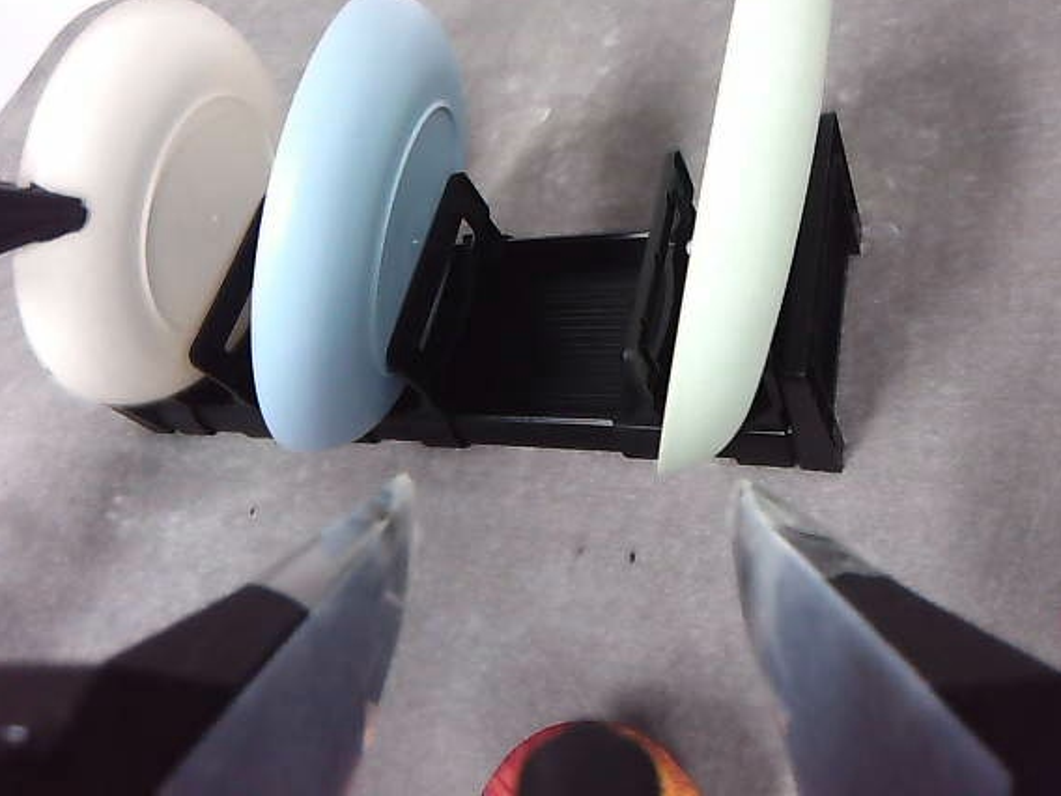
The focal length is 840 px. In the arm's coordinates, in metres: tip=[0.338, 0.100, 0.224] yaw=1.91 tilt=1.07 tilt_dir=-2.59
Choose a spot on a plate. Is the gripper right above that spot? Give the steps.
Plate: at (370, 146)
Spot straight below the gripper: (786, 771)
Offset right in the image: about -0.088 m
Offset up in the image: about 0.167 m
Image right, in the arm's axes = (cos(yaw), sin(yaw)) = (cos(1.91), sin(1.91)) = (-0.333, 0.943)
Image up, in the arm's axes = (-sin(yaw), cos(yaw)) = (-0.943, -0.333)
Move = offset right * image right + offset up * image up = -0.088 * (-0.333, 0.943) + 0.167 * (-0.943, -0.333) = (-0.128, -0.139) m
Target = tip + move = (0.338, 0.100) + (-0.128, -0.139) = (0.210, -0.039) m
Distance to move = sqrt((-0.128)^2 + (-0.139)^2) = 0.189 m
Lined up (within 0.02 m)? 0.189 >= 0.02, so no
